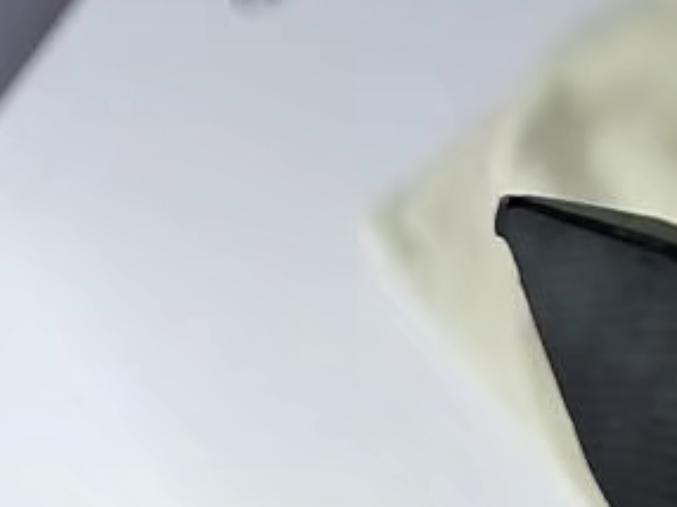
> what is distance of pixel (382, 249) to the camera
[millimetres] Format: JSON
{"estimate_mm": 252}
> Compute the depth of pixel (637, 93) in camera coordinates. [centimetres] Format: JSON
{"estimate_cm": 22.7}
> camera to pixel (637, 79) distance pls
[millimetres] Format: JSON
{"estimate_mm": 230}
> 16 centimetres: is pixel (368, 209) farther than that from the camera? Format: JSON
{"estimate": true}
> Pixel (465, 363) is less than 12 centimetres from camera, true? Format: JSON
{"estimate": false}
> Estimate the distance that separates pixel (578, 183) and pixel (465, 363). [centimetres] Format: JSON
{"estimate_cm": 6.2}
